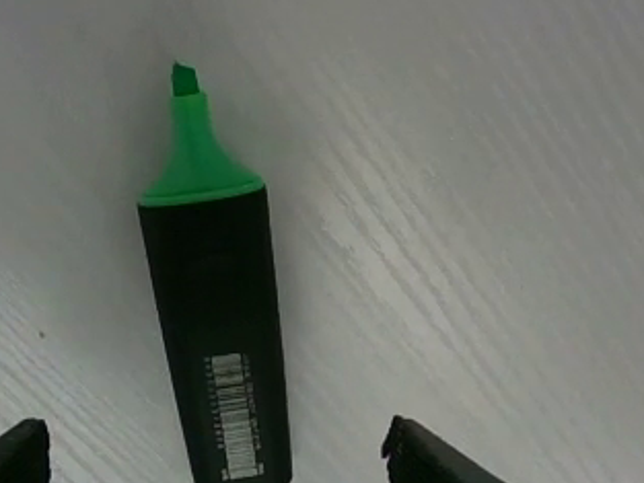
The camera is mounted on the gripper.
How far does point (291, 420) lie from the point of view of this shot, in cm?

19.4 centimeters.

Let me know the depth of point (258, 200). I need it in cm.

16.7 centimeters.

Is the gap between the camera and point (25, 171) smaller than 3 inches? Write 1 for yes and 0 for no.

0

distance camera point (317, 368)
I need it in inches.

7.6 inches.

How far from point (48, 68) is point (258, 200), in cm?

5.2 centimeters.

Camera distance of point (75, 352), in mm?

181 millimeters.

